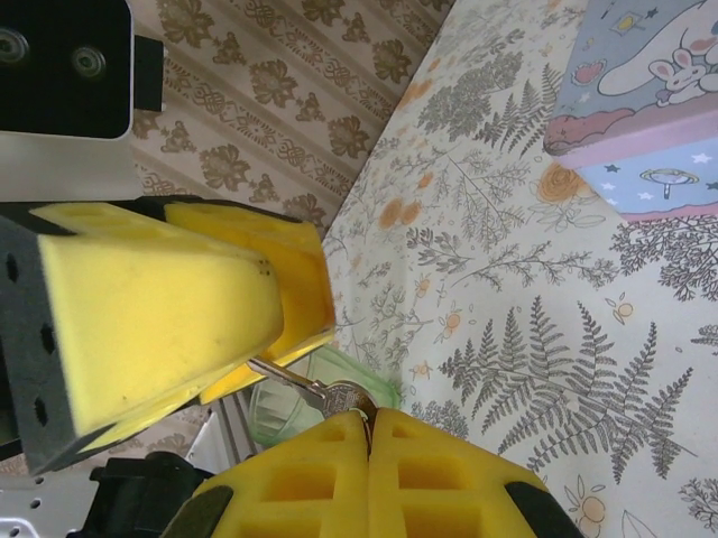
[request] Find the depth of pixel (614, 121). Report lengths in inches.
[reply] 7.7 inches
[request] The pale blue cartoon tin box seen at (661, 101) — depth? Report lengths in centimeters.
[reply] 18.1 centimeters
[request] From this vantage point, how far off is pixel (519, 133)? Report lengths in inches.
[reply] 14.6 inches
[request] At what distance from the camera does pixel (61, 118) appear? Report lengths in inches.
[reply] 4.8 inches
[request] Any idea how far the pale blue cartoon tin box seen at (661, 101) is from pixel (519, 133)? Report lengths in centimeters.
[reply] 19.6 centimeters
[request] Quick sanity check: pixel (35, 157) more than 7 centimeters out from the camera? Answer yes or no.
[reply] yes
